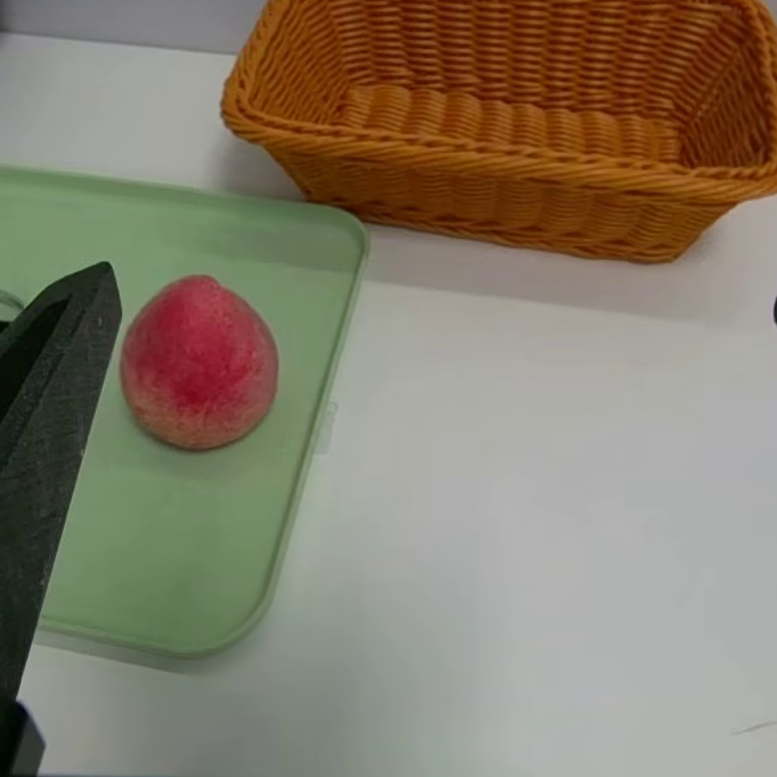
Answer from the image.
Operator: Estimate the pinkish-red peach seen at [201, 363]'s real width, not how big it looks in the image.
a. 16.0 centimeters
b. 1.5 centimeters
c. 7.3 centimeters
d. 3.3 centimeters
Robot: c
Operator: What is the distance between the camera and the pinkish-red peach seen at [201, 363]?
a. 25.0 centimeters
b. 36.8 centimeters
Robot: b
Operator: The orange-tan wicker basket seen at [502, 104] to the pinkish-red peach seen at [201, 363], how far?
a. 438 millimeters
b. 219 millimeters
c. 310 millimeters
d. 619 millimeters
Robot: c
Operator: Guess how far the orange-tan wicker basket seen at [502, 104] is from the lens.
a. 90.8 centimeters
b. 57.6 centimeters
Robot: b
